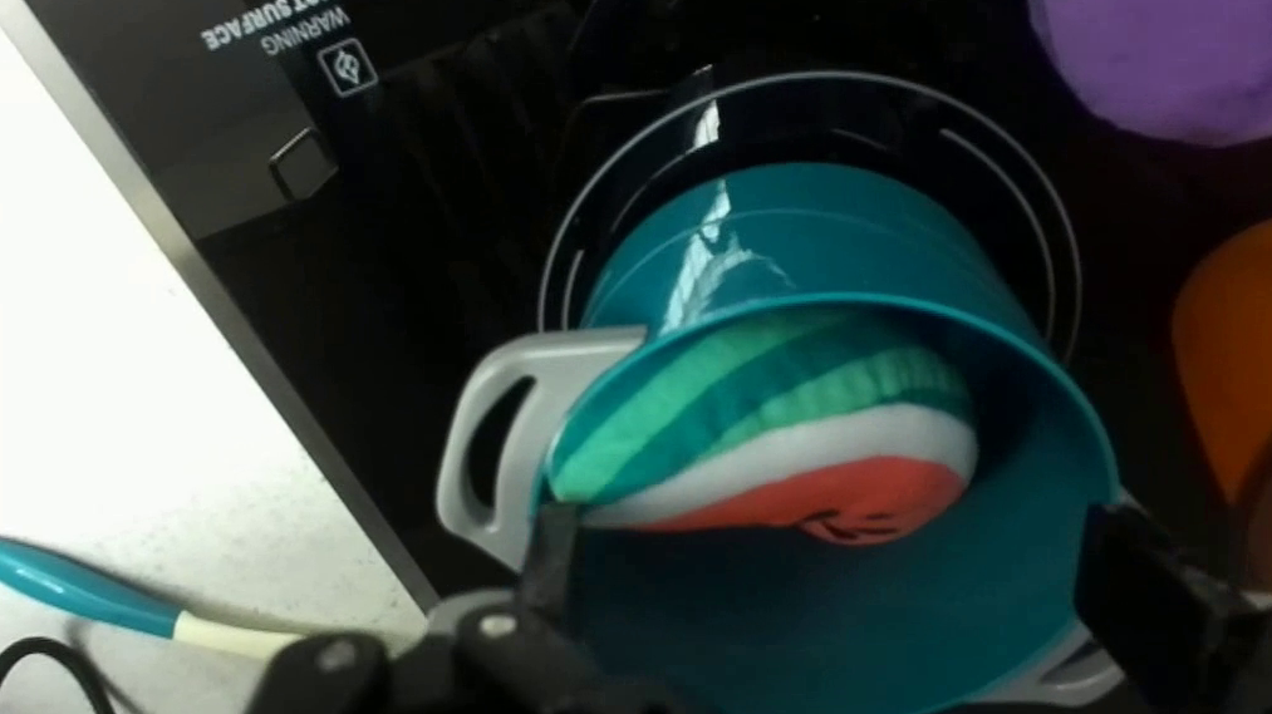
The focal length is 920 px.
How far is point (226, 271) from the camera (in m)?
0.245
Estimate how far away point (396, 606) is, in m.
0.324
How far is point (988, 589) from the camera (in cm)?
21.0
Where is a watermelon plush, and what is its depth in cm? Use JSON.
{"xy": [787, 424], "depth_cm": 16.0}
